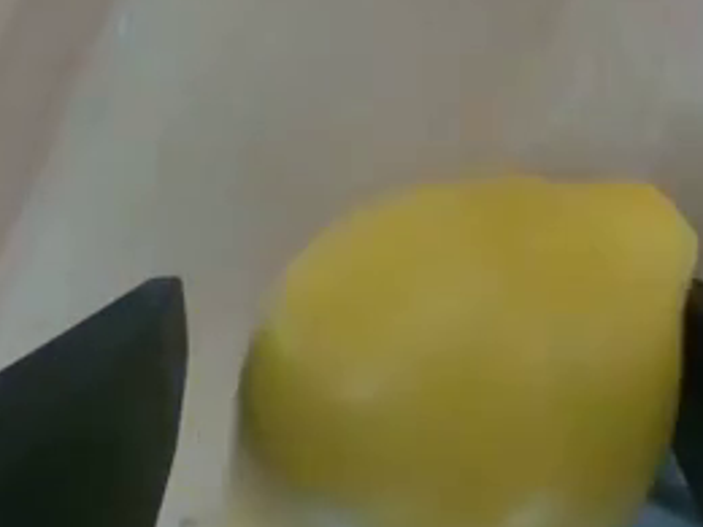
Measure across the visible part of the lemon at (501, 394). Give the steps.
Actual span ~ 4.5 cm
Edges: (245, 365), (675, 415)
Span in the image = sqrt((675 - 245)**2 + (415 - 365)**2) = 433 px
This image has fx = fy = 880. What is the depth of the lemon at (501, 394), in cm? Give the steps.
Depth = focal length * actual span / span in the image = 880 * 4.5 / 433 = 9.1 cm
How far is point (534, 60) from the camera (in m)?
0.111
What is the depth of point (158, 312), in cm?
9.3
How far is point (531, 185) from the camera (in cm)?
10.2
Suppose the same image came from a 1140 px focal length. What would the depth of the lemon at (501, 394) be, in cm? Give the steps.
Depth = focal length * actual span / span in the image = 1140 * 4.5 / 433 = 11.8 cm
